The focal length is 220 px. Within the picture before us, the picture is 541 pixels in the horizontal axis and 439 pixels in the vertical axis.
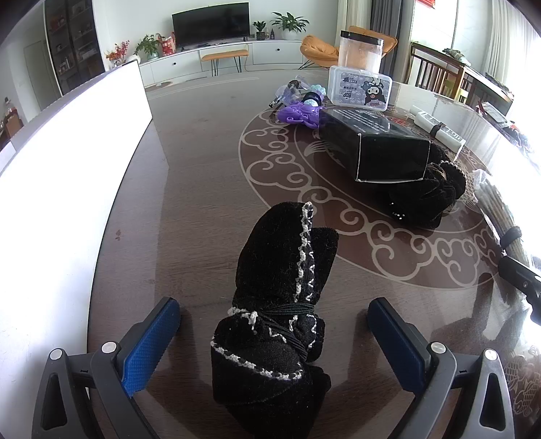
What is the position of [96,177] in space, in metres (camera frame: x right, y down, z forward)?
(-0.143, -0.038, 0.142)

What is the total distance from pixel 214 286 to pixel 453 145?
34.7 cm

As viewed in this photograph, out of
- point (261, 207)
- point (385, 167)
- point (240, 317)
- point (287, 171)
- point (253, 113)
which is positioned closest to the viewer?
point (240, 317)

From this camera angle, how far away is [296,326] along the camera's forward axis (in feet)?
0.233

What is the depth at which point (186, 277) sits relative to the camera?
12.6 centimetres

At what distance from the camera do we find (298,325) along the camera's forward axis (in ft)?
0.234

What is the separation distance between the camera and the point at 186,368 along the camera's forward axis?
91mm

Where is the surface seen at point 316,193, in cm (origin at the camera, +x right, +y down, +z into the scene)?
(3.5, -2.0, 16.8)

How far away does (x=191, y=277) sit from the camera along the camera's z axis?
12.5 centimetres

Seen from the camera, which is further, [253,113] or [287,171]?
[253,113]

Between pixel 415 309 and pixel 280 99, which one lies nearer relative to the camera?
pixel 415 309

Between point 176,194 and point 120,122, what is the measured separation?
0.120 meters

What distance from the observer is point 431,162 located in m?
0.155

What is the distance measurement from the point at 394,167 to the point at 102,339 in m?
0.219

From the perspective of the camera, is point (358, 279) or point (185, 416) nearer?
point (185, 416)

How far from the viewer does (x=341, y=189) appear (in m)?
0.172

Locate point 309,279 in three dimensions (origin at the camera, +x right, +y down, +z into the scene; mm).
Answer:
(15, 22, 81)

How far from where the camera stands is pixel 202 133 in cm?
23.5

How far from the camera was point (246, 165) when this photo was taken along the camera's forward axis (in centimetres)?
19.2

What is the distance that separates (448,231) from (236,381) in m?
0.188

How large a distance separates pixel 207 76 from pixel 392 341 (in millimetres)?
2913

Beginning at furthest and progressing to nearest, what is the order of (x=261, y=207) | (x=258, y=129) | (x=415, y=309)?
(x=258, y=129) → (x=261, y=207) → (x=415, y=309)

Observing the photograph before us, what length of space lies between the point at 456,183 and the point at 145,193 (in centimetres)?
28.1
